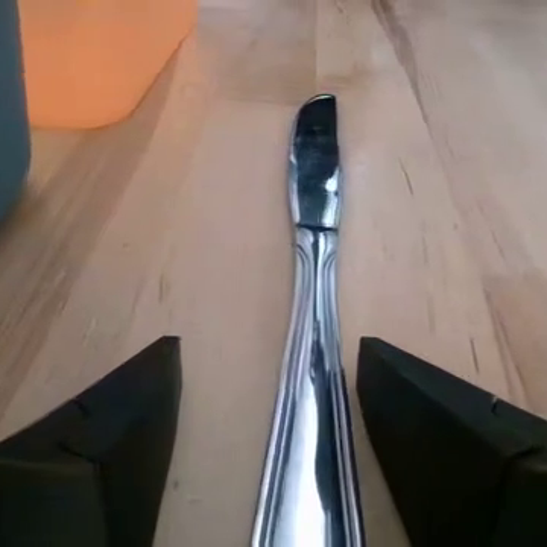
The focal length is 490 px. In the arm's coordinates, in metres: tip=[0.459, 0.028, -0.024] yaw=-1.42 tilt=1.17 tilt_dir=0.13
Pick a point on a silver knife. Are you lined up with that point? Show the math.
Silver knife: pixel (313, 325)
Where the gripper would land if lowered straight down: (271, 363)
Offset right in the image: about 0.010 m
Offset up in the image: about 0.009 m
Image right, in the arm's axes = (cos(yaw), sin(yaw)) = (cos(-1.42), sin(-1.42)) = (0.150, -0.989)
Image up, in the arm's axes = (-sin(yaw), cos(yaw)) = (0.989, 0.150)
Move = offset right * image right + offset up * image up = 0.010 * (0.150, -0.989) + 0.009 * (0.989, 0.150) = (0.010, -0.009) m
Goal = tip + move = (0.459, 0.028) + (0.010, -0.009) = (0.469, 0.019) m
Distance to move = sqrt(0.010^2 + (-0.009)^2) = 0.013 m
Lined up (within 0.02 m)? 0.013 < 0.02, so yes
